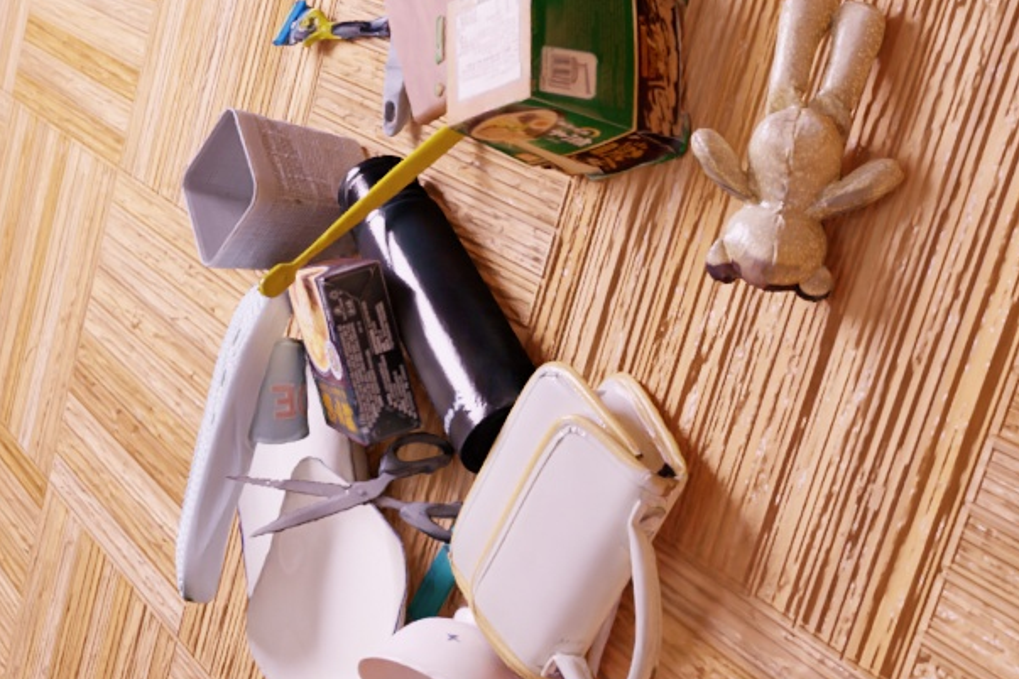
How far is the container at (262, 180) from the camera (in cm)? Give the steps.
Opposite edges: (192, 159), (363, 159)
Physical size parallel to the image plane ≈ 12.5 cm
Size in pixels = 363 - 192 = 171 px
Focal length ≈ 1550 px
Distance from the camera = focal length × physical size / size in pixels = 1550 × 12.5 / 171 = 113.3 cm
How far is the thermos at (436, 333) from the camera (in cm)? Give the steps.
Opposite edges: (358, 163), (492, 444)
Physical size parallel to the image plane ≈ 20.5 cm
Size in pixels = √((492 - 358)² + (444 - 163)²) = 311 px
Distance from the camera = focal length × physical size / size in pixels = 1550 × 20.5 / 311 = 102.2 cm
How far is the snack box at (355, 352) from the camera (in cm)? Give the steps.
Opposite edges: (329, 262), (380, 444)
Physical size parallel to the image plane ≈ 12.6 cm
Size in pixels = √((380 - 329)² + (444 - 262)²) = 189 px
Distance from the camera = focal length × physical size / size in pixels = 1550 × 12.6 / 189 = 103.3 cm
